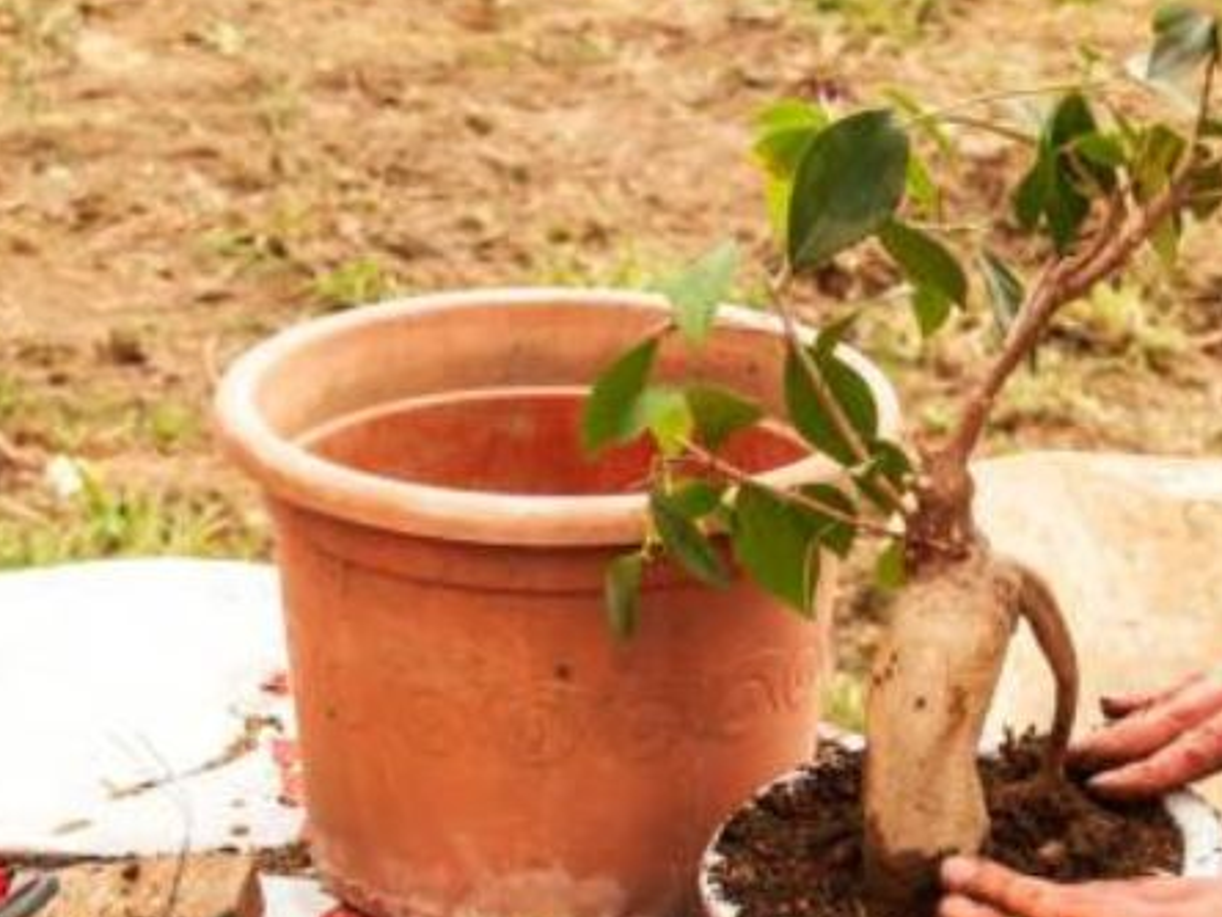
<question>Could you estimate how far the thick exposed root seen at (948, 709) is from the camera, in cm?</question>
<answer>Approximately 164.6 cm.</answer>
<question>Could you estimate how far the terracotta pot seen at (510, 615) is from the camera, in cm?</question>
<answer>Approximately 172.5 cm.</answer>
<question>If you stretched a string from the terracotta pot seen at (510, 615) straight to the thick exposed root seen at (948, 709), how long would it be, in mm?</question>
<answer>Approximately 202 mm.</answer>
